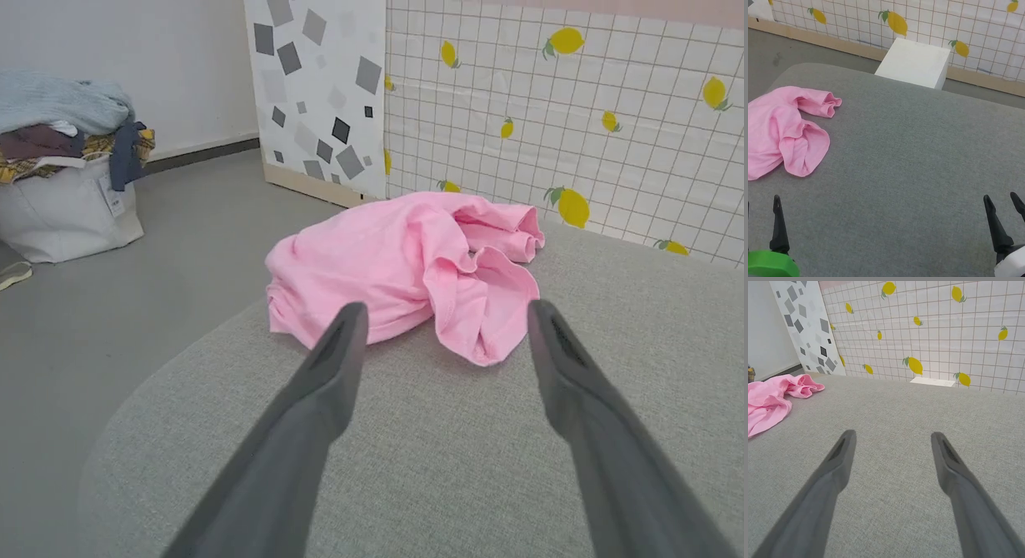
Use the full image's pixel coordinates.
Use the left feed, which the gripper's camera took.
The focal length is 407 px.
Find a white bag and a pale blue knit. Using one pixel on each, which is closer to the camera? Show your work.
White bag: pixel (59, 220), depth ≈ 97.2 cm
Pale blue knit: pixel (27, 100), depth ≈ 86.4 cm
Compare the depths: 86.4 < 97.2
Closer: pale blue knit
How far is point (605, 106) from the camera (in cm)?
86.2
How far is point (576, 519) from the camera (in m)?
0.208
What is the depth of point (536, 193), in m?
1.023
